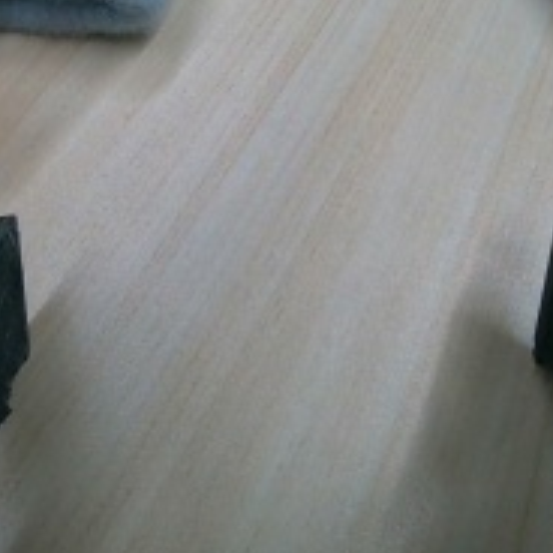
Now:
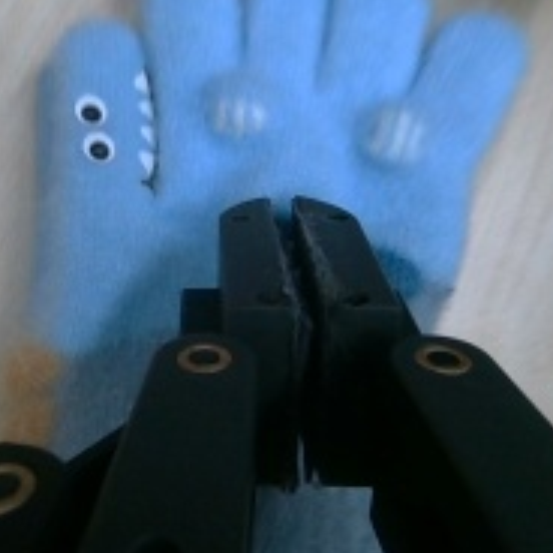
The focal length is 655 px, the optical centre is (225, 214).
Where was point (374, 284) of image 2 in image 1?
on the gripper
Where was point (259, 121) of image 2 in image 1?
out of view
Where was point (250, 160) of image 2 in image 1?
out of view
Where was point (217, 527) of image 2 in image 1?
on the gripper
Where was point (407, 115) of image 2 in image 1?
out of view
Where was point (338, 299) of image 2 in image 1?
on the gripper
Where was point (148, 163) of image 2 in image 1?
out of view
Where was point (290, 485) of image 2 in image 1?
on the gripper
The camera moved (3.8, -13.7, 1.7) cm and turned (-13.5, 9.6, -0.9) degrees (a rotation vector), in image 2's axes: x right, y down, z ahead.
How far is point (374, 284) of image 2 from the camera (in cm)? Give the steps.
Same point in image 1: it moves with the camera, so can't triangulate
Depth by eye: about 8.2 cm
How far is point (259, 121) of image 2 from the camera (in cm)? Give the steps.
Same point in image 1: out of view, so can't triangulate
Depth by eye: about 11.5 cm
